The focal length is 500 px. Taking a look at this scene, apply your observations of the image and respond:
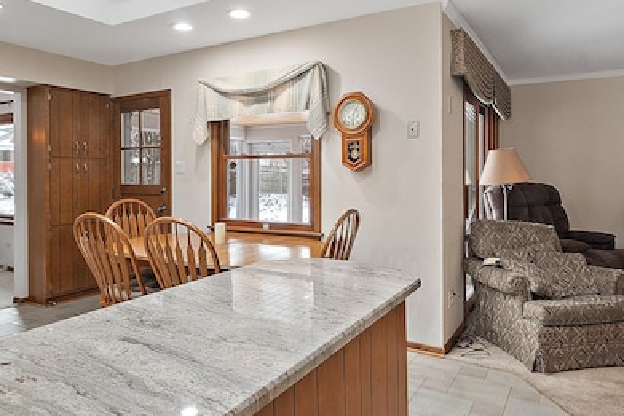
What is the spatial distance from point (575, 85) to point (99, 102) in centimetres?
530

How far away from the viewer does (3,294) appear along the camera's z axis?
508 cm

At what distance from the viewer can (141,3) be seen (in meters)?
3.49

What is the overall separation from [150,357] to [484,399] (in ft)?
7.96

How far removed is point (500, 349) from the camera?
11.8 feet

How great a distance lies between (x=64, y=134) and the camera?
462 centimetres

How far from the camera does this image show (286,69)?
153 inches

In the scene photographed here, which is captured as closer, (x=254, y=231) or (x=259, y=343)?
(x=259, y=343)

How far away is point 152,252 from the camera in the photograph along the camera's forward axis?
2347 mm

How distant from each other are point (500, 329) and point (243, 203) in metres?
2.22

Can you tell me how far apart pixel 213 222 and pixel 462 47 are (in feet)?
8.12

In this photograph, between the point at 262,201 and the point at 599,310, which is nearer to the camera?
the point at 599,310

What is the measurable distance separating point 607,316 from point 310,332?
112 inches

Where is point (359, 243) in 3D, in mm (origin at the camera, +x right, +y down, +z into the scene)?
(347, 249, 3702)

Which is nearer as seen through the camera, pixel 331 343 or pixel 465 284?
pixel 331 343

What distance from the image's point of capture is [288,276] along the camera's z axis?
1.64m

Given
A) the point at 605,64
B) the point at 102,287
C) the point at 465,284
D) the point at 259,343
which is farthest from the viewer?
the point at 605,64

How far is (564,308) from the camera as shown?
317cm

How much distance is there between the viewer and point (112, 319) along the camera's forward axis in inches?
45.7

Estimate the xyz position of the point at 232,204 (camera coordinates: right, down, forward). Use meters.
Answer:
(-0.71, -0.04, 4.37)

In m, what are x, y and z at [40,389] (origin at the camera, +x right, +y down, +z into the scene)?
(-0.43, 0.29, 0.79)

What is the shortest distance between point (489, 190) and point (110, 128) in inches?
153

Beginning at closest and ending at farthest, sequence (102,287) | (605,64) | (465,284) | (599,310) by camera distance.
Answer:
(102,287), (599,310), (465,284), (605,64)
